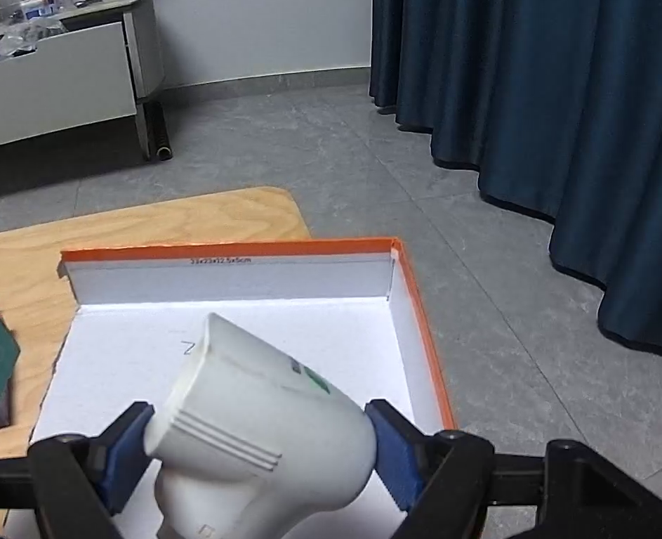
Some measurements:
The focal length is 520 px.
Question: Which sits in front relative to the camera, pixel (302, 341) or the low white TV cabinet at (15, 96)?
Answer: Pixel (302, 341)

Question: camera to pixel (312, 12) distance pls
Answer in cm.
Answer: 155.2 centimetres

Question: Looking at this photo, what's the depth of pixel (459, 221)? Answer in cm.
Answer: 113.1 centimetres

